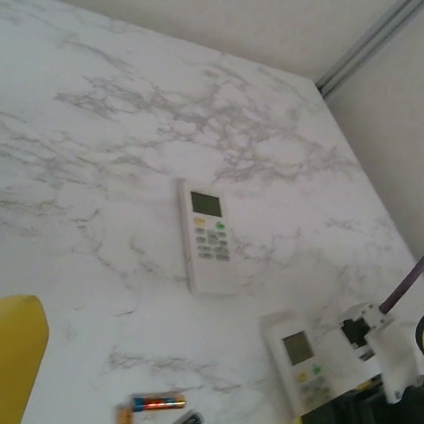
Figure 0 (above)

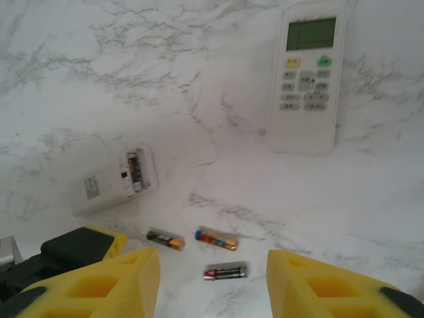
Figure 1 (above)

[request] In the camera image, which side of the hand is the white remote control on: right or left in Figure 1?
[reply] right
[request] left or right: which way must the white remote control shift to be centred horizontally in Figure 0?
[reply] left
